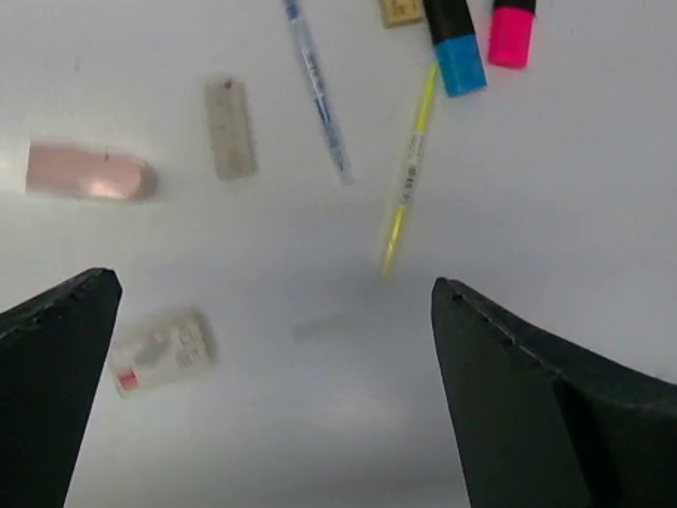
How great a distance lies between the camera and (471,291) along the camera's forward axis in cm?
13.4

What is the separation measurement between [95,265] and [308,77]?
16.5cm

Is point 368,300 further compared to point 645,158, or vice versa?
point 645,158

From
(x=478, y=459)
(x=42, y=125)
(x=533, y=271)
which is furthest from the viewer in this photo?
(x=533, y=271)

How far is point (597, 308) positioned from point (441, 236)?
0.402 ft

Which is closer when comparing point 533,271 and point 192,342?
point 192,342

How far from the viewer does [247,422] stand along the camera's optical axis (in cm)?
35.3

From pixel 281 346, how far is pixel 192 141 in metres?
0.13

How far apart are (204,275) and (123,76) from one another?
0.404ft

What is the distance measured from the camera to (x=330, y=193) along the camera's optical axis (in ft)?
1.16

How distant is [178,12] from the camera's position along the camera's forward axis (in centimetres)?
32.3

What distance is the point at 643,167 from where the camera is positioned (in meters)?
0.41

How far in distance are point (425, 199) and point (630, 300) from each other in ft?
0.54

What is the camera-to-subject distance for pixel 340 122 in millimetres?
351

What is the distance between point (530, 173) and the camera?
1.264 feet

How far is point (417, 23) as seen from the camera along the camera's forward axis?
35.8 centimetres

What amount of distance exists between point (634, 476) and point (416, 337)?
1.026 feet

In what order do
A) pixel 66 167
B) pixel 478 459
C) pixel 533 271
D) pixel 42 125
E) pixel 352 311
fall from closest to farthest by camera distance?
pixel 478 459 → pixel 66 167 → pixel 42 125 → pixel 352 311 → pixel 533 271

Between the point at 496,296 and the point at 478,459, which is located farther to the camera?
the point at 496,296

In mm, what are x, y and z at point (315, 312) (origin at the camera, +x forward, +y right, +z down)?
(358, -14, 35)

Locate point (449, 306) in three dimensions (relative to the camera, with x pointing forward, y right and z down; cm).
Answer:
(13.5, 2.5, 1.2)

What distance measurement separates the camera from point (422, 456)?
1.258ft

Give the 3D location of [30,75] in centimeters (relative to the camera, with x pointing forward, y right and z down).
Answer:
(30.6, -17.1, -9.9)
